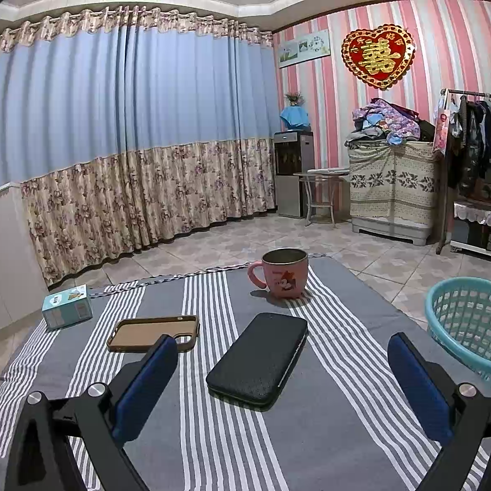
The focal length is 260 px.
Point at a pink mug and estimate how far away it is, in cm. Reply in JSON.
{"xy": [283, 277], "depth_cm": 41.0}
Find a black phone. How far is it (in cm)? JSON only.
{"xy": [258, 357], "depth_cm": 28.8}
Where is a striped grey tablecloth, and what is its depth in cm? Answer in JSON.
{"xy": [323, 436], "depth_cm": 19.7}
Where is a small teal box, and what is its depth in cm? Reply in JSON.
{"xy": [67, 307], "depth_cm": 35.4}
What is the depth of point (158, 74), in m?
1.752
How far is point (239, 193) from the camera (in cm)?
285.4
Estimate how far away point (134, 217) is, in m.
2.065
